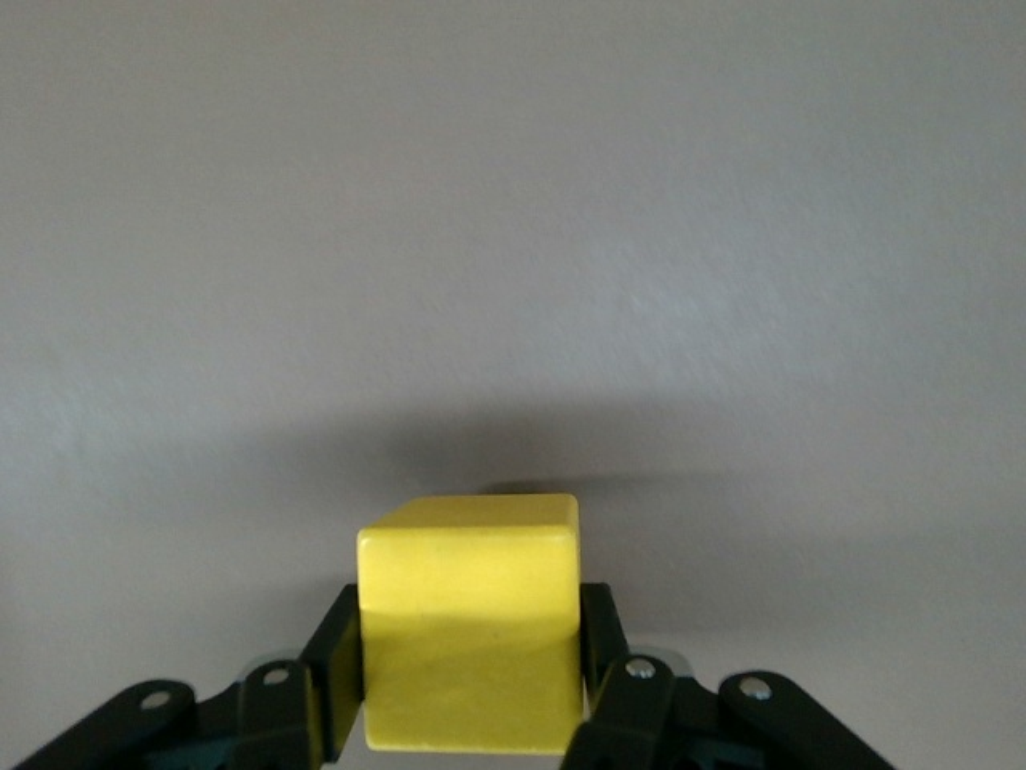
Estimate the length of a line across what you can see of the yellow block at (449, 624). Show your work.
Physical size ≈ 4.8 cm
Edges: (362, 626), (578, 623)
Apparent size = sqrt((578 - 362)^2 + (626 - 623)^2) = 216 px
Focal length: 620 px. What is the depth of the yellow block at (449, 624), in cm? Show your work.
Depth = focal length * physical size / apparent size = 620 * 4.8 / 216 = 13.8 cm
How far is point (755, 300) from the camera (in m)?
0.19
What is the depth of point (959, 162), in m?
0.18
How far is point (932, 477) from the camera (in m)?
0.18
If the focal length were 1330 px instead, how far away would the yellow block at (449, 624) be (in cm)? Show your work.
Depth = focal length * physical size / apparent size = 1330 * 4.8 / 216 = 29.6 cm
